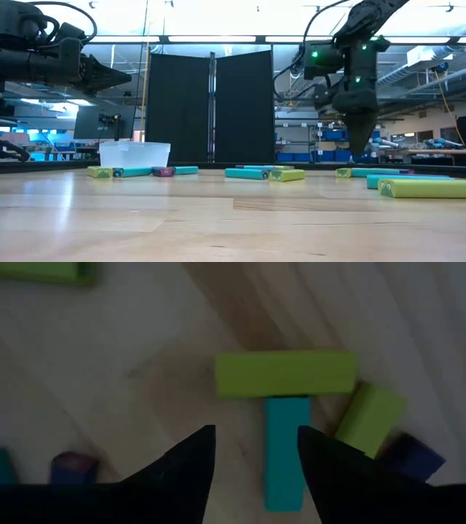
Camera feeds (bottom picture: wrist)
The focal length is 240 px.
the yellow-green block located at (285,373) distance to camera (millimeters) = 126
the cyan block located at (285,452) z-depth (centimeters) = 13.8
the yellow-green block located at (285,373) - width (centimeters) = 2.4
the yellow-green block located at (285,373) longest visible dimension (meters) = 0.076
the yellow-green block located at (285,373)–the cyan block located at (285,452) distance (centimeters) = 4.7
